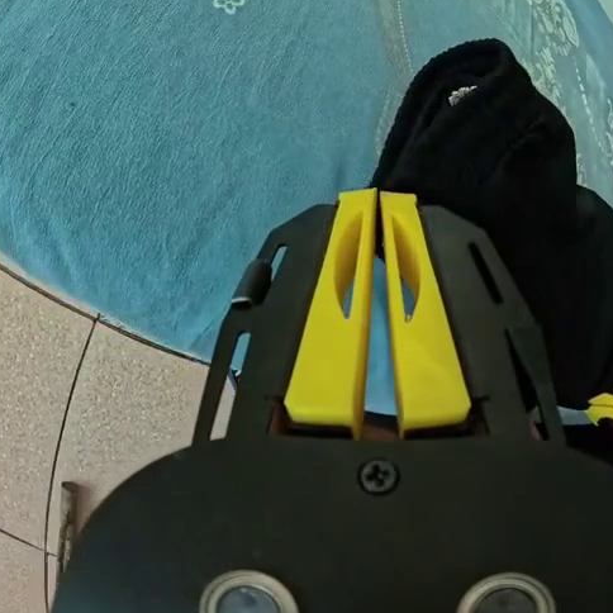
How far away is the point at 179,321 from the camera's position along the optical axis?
269 mm

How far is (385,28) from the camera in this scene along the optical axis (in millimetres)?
300

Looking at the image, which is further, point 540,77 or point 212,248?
point 540,77

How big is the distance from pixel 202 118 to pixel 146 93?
48 millimetres

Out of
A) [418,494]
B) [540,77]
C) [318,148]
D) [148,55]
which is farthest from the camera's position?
[540,77]

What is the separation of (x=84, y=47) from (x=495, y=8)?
0.60 metres

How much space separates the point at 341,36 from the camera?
28.0cm

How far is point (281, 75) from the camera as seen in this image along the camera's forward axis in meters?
0.26

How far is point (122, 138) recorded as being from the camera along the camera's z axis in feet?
0.73

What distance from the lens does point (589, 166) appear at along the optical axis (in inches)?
21.34

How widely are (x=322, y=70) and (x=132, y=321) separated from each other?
26.9cm

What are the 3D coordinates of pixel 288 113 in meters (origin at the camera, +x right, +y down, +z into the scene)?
(-0.020, -0.158, 0.270)

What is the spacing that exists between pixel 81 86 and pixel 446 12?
0.45 metres

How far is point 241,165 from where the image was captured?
10.23 inches

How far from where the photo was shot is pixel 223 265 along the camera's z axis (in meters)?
0.27

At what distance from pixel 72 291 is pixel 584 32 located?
1148 mm

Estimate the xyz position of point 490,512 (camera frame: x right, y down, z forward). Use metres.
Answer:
(0.027, 0.036, 0.050)

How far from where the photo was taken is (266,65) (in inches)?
10.04

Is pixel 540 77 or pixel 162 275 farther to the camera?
pixel 540 77

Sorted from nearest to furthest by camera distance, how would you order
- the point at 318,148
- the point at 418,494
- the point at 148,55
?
the point at 418,494 → the point at 148,55 → the point at 318,148

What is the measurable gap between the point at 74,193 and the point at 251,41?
18.8cm

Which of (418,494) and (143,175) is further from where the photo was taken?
(143,175)

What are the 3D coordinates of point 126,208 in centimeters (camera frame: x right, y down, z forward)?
(-12.9, -6.1, 23.2)
